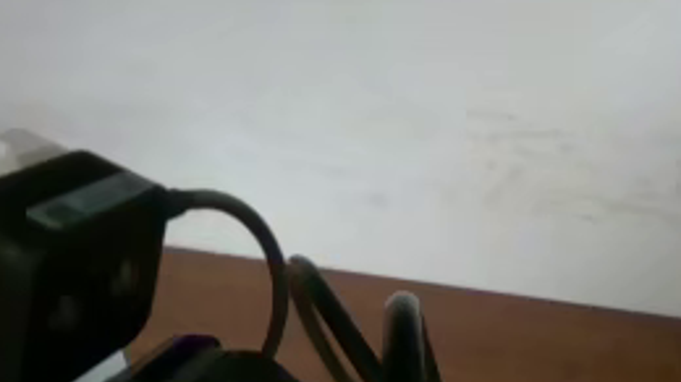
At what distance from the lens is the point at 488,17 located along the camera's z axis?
0.535m

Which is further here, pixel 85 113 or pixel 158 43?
pixel 85 113

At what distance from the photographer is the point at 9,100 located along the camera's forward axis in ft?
2.137

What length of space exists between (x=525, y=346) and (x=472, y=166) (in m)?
0.178

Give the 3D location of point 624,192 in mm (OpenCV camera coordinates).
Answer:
(217, 1, 632)

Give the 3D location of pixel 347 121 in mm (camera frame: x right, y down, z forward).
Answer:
(6, -50, 619)

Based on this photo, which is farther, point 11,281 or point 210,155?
point 210,155

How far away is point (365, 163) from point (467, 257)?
13.5cm

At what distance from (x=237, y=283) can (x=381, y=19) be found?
288 millimetres

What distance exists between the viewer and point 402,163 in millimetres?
641

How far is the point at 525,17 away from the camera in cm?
53.1

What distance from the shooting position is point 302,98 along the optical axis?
0.608 m

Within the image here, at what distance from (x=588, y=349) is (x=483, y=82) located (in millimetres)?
275

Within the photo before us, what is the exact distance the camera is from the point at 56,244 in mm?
171

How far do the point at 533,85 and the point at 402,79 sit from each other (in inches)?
3.50

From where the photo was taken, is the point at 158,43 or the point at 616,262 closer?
the point at 158,43

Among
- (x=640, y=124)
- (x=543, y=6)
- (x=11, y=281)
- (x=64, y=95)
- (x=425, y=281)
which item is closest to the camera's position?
(x=11, y=281)

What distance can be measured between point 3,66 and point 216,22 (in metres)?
0.167

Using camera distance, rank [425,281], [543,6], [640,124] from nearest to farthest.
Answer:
[543,6] → [640,124] → [425,281]

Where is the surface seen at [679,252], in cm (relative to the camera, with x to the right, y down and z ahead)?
(27.9, 5.0, 67.4)

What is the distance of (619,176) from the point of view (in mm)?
621

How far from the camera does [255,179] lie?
679mm

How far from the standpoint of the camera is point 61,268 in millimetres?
174
